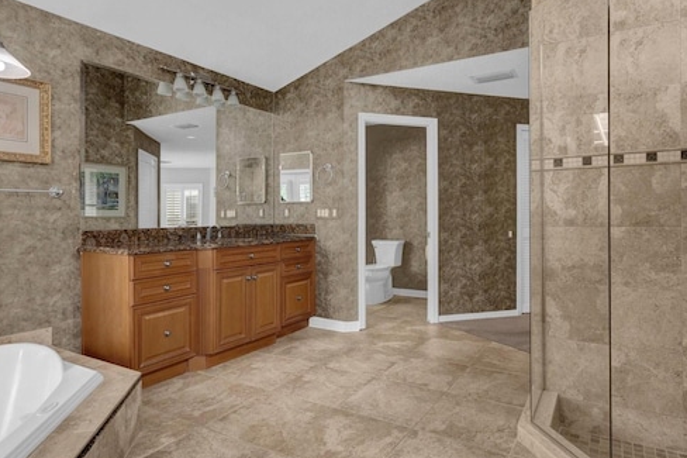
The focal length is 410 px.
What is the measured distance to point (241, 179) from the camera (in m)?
4.08

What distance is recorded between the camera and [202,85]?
3535 mm

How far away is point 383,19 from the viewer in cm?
348

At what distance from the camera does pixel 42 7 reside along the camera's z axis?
264cm

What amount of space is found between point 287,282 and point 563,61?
271cm

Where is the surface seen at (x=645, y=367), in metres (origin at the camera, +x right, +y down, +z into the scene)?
(1.42, 0.65, 1.80)

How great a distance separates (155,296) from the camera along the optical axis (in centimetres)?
277

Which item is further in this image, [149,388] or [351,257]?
[351,257]

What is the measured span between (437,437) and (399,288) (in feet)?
12.4

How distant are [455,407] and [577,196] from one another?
134cm

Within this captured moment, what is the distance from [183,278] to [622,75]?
2860 mm

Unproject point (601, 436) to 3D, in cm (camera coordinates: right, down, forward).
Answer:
(125, 100, 190)

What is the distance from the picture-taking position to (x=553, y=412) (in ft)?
6.39

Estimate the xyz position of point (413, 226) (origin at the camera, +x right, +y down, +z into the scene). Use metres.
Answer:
(1.00, -0.05, 5.71)

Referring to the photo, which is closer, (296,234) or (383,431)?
(383,431)

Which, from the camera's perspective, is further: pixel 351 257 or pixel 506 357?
pixel 351 257

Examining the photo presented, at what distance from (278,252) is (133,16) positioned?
198 cm

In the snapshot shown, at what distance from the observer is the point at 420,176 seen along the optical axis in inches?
219

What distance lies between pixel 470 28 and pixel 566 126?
5.21ft

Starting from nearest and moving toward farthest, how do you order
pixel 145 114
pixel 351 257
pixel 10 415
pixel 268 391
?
pixel 10 415 < pixel 268 391 < pixel 145 114 < pixel 351 257

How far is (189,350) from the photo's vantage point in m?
2.99

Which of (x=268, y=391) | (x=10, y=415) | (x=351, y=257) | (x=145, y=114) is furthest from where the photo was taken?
(x=351, y=257)

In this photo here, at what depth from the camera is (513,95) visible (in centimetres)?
402
